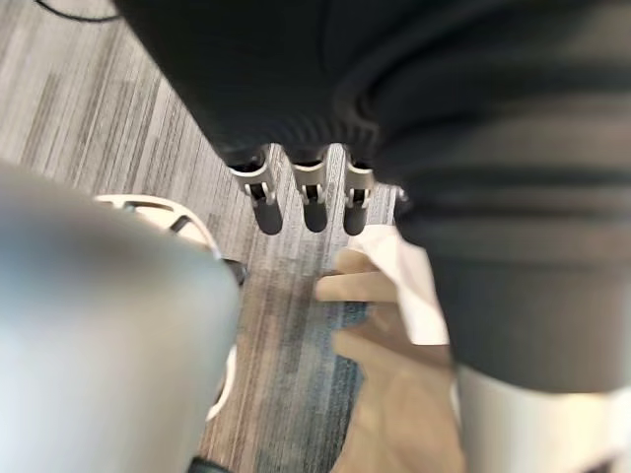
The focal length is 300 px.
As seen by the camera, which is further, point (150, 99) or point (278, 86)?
point (150, 99)

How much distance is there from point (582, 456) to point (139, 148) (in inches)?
28.15

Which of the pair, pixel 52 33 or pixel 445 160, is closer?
pixel 445 160

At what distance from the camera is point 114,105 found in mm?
596

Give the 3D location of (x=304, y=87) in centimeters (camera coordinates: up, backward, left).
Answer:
(3.6, -6.8, 0.4)

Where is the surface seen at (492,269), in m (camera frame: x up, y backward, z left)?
(-0.005, -0.058, -0.033)

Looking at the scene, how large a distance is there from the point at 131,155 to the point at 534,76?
701mm

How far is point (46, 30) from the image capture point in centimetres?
60.7

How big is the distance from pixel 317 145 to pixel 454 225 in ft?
0.16

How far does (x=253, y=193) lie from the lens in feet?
0.51

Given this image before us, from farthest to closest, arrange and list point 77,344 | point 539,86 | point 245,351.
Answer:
point 245,351
point 77,344
point 539,86

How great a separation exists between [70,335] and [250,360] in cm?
51.3

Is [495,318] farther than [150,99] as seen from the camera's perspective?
No

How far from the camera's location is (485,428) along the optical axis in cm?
6.9

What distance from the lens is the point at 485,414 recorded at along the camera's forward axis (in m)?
0.07

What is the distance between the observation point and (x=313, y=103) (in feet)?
0.24

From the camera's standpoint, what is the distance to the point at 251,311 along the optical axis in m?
0.60

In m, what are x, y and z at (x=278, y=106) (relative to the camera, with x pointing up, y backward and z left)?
(0.035, -0.076, 0.011)

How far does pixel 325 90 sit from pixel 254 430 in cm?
65.6

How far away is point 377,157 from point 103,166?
70.2cm

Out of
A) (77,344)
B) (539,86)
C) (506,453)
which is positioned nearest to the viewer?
(539,86)

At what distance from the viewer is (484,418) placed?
6.8cm

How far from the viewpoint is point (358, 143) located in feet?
0.28
